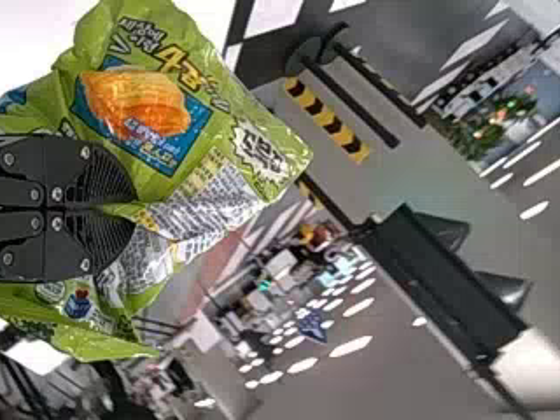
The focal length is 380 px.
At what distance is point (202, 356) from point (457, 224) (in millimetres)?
8133

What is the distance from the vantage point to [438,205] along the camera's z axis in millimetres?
2564

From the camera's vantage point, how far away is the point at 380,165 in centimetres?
257.7

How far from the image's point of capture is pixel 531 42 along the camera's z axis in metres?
11.550

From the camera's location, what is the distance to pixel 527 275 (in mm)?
2505

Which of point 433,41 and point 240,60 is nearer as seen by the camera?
point 240,60

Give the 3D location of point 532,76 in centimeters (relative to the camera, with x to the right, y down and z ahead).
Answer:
(760.0, -405.3, 1197.5)

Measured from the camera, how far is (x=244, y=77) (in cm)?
228.3

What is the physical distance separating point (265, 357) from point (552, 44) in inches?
469.57

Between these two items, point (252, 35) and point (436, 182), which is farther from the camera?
point (436, 182)

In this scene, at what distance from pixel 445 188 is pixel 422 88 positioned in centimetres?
452.3

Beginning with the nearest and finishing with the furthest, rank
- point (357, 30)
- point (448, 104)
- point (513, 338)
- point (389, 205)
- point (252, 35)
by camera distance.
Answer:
point (513, 338) → point (252, 35) → point (389, 205) → point (357, 30) → point (448, 104)

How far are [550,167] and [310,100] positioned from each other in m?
7.243

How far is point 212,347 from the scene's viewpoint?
8945 millimetres

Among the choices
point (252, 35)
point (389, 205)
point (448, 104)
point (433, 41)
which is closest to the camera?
point (252, 35)

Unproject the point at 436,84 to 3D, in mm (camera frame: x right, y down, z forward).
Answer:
(2887, -2328, 7246)

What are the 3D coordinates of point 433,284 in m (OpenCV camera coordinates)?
(0.675, 0.331, 1.740)

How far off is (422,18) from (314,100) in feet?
6.307

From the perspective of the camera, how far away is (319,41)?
2.502 m

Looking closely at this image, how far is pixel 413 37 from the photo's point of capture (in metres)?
3.998

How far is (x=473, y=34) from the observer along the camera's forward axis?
5.894m

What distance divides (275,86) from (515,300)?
1888 mm

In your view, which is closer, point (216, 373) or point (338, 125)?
point (338, 125)
